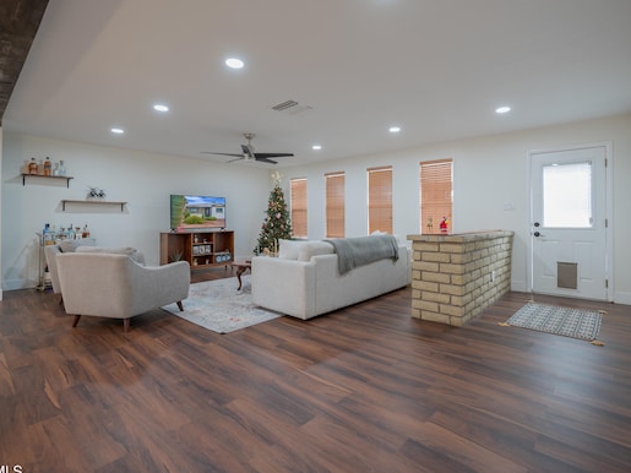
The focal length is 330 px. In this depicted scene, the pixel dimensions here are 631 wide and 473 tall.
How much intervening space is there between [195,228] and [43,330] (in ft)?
13.2

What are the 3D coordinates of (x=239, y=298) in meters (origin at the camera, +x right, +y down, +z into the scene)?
(-1.07, 0.88, 4.72)

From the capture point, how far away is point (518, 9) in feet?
7.14

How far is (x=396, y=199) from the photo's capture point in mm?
6527

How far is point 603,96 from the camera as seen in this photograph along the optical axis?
12.0 ft

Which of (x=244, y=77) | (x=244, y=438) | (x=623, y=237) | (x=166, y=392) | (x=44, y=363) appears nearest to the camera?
(x=244, y=438)

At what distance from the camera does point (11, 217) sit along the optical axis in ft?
18.2

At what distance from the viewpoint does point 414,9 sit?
86.3 inches

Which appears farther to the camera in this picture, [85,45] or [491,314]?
[491,314]

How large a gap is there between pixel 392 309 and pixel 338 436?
2559 mm

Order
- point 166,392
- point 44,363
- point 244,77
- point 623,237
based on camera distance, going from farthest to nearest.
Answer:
1. point 623,237
2. point 244,77
3. point 44,363
4. point 166,392

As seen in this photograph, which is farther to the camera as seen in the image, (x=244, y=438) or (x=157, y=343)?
(x=157, y=343)

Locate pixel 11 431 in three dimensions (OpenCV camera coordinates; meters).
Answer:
(-1.61, 1.04, 1.81)

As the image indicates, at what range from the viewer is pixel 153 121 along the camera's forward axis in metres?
4.82

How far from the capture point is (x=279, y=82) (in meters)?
3.42

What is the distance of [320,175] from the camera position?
7.92m

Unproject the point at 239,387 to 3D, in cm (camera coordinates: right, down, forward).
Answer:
(-51, 102, 224)

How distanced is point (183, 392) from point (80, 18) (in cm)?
271

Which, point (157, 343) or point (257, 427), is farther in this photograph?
point (157, 343)

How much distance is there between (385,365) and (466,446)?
0.95m

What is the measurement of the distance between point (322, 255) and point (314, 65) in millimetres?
1994

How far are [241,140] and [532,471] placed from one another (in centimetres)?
562

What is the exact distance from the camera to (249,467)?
1511 mm
